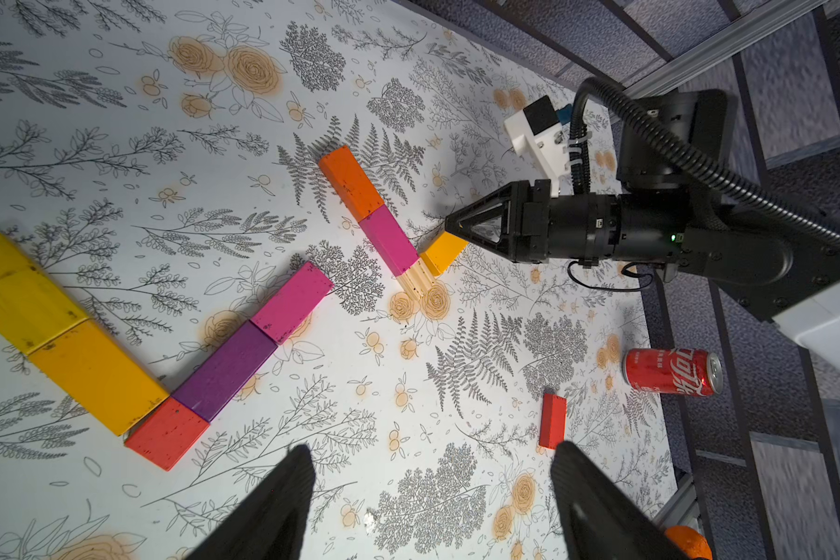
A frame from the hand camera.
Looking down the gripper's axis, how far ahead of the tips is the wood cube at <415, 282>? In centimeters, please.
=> Approximately 21.4 centimeters.
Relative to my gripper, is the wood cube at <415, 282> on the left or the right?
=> Left.
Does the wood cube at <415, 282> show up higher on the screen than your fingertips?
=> Yes.
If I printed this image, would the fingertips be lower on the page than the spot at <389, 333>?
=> Yes.
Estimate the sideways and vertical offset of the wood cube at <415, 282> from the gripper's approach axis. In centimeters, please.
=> 1.4 centimeters left, then 5.5 centimeters down.
